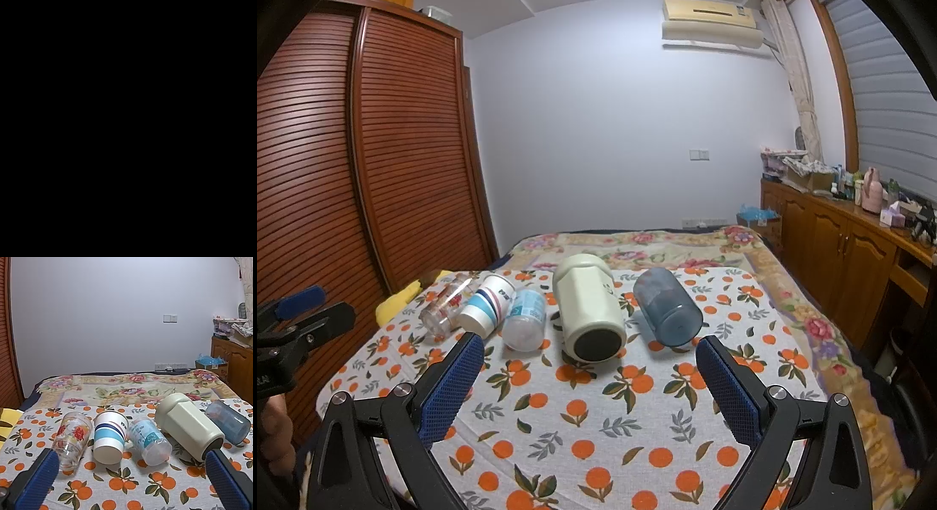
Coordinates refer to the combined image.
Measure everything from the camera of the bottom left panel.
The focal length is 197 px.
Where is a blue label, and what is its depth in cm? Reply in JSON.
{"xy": [149, 445], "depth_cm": 31.8}
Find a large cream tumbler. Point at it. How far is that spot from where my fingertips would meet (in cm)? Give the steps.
Where the fingertips would meet: pixel (132, 448), depth ~ 13.1 cm
Large cream tumbler: pixel (188, 429), depth ~ 33.7 cm
Ahead = object depth - fingertip depth = 33.7 - 13.1 = 20.6 cm
Right of the fingertips ~ 9.8 cm
Down from the fingertips ~ 2.4 cm
Distance = sqrt(ahead**2 + right**2 + down**2) = sqrt(20.6**2 + 9.8**2 + 2.4**2) = 22.9 cm
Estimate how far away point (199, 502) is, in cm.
25.8
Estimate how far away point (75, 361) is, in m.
2.208
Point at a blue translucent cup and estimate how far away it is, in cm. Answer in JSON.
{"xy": [228, 421], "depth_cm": 38.0}
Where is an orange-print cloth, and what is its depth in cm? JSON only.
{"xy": [122, 507], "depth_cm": 25.6}
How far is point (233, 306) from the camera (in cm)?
219.9
